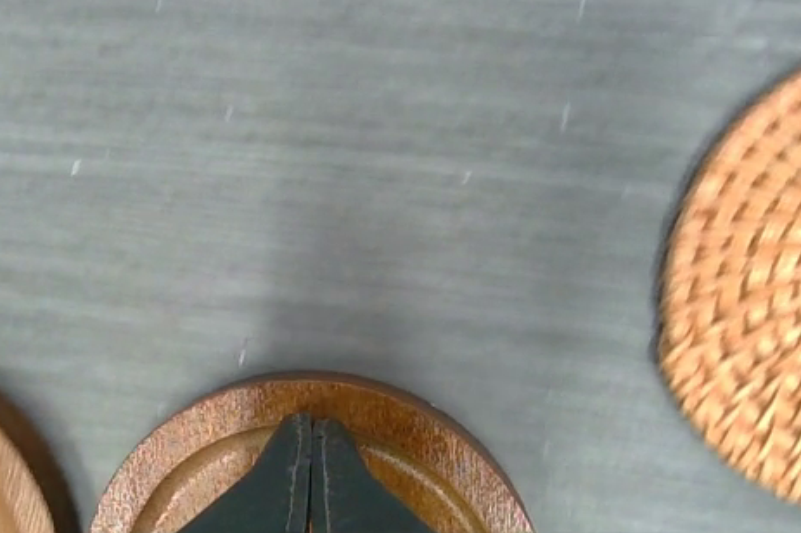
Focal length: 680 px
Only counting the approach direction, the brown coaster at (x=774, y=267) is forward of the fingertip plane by 0.019 meters.
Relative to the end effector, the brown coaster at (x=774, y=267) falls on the right.
